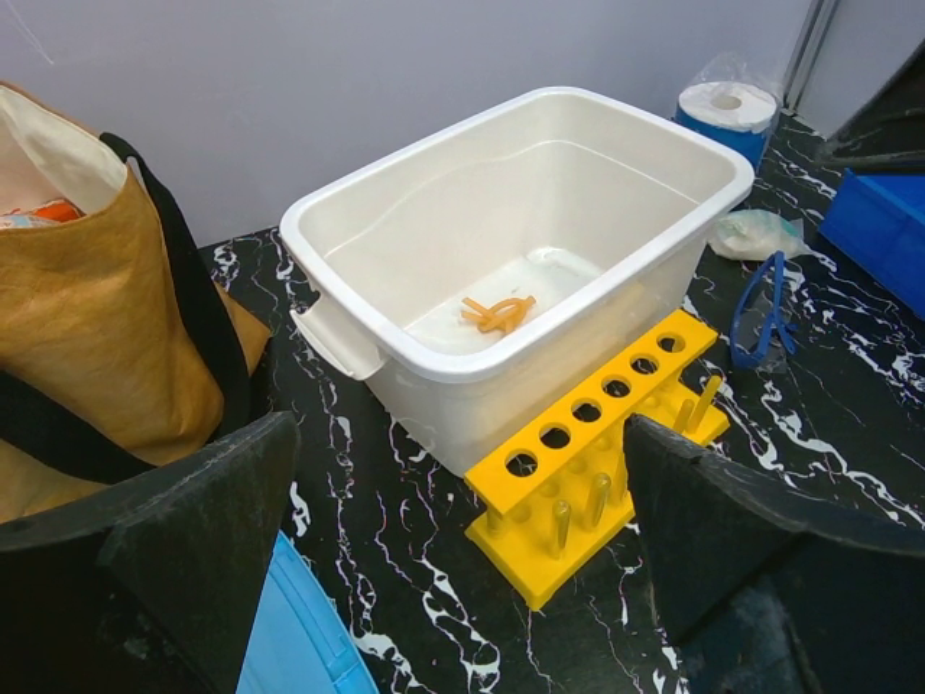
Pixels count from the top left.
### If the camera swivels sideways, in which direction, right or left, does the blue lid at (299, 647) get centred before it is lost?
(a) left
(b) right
a

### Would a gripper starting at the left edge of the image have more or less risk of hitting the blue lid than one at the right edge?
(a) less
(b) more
b

